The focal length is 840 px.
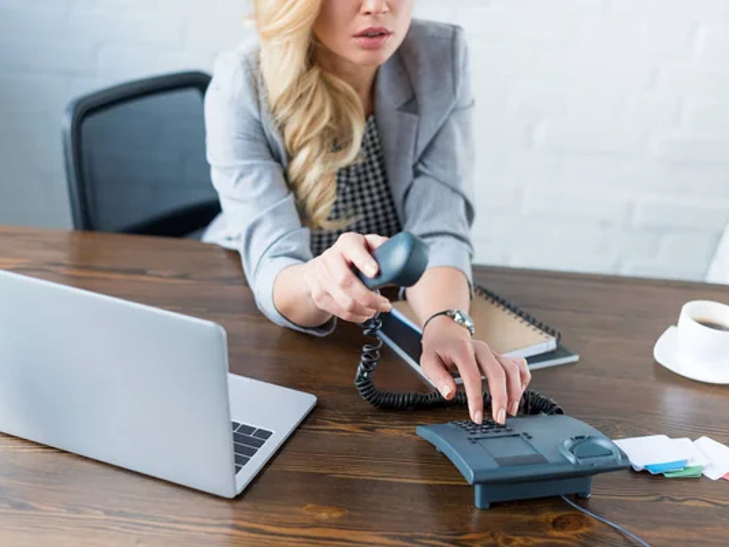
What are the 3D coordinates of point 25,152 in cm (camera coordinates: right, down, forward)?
(-98, -35, 244)

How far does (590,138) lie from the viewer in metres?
2.29

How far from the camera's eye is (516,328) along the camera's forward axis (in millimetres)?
1208

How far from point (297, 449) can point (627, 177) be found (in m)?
1.67

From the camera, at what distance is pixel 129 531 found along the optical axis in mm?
811

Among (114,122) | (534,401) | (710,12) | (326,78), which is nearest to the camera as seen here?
(534,401)

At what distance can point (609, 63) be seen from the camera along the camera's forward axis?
219cm

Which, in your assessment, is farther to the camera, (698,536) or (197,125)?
(197,125)

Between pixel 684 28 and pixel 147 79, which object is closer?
pixel 147 79

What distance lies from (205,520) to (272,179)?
0.65 m

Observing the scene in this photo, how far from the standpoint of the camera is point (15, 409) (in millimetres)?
923

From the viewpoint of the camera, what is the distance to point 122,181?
5.53 feet

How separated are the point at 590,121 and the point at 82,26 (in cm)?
138

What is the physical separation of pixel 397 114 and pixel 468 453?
741 millimetres

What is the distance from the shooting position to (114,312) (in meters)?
0.79

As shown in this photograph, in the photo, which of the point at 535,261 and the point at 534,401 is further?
the point at 535,261

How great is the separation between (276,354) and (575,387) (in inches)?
15.7

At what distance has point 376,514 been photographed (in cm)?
85

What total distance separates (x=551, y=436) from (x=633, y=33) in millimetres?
1550

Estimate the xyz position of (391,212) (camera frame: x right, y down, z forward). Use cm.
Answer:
(5, -11, 153)

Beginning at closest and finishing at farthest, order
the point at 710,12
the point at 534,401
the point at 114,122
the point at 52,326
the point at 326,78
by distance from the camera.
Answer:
1. the point at 52,326
2. the point at 534,401
3. the point at 326,78
4. the point at 114,122
5. the point at 710,12

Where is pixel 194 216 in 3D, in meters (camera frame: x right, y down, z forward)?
(-0.38, -0.13, 1.86)

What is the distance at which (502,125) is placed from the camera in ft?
7.51
